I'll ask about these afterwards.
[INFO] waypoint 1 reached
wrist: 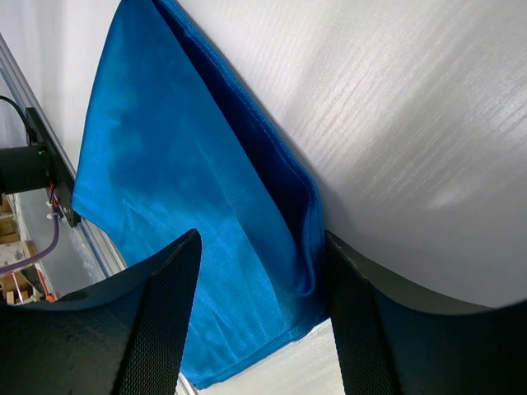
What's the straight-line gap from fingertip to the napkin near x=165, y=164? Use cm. 11.1
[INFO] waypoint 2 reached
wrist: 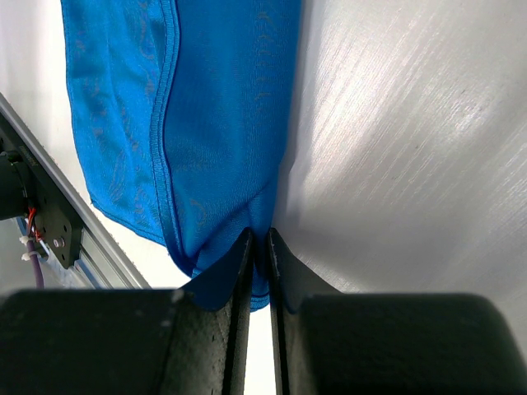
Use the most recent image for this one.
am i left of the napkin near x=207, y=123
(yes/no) no
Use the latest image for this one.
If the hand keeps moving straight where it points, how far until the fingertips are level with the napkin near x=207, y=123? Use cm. 3.4
